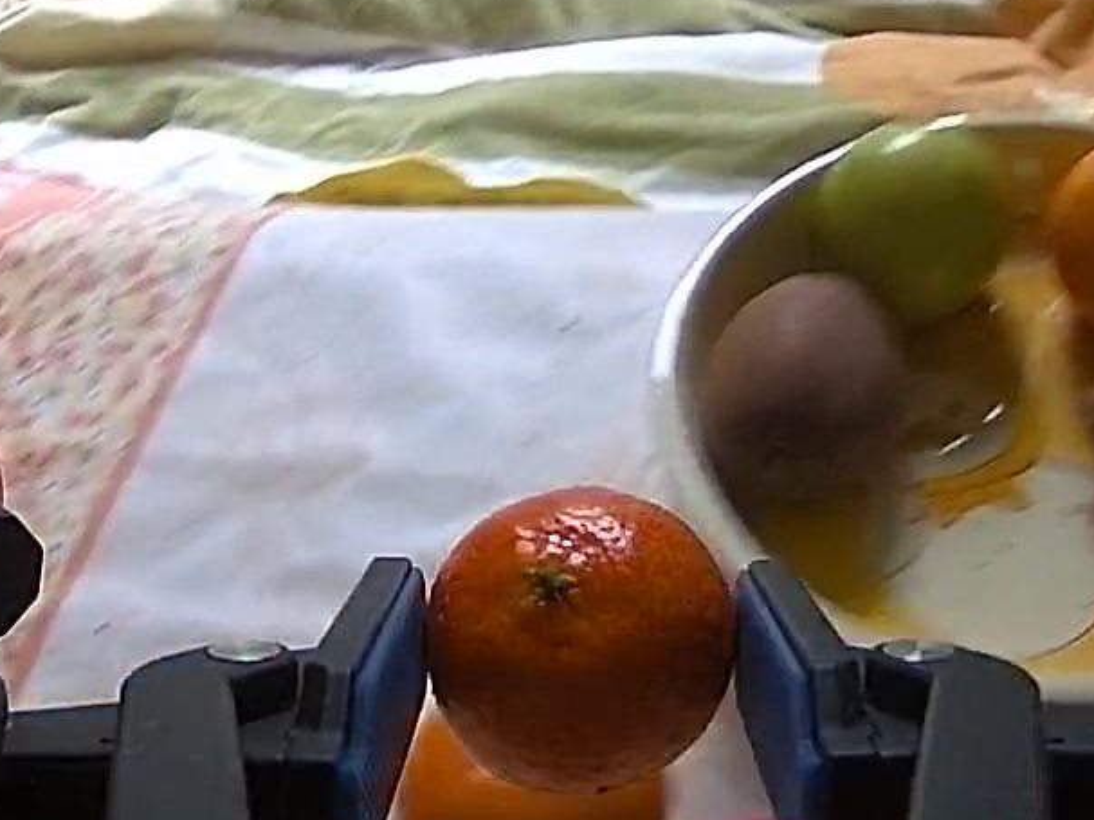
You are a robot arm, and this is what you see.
How wide is the green apple where the fingers would close on it? Roughly is fine. Say it as you would aloud.
Answer:
Five centimetres
Camera-to-green apple range? Roughly is fine. Say it as you would aloud.
Answer:
Thirty-five centimetres
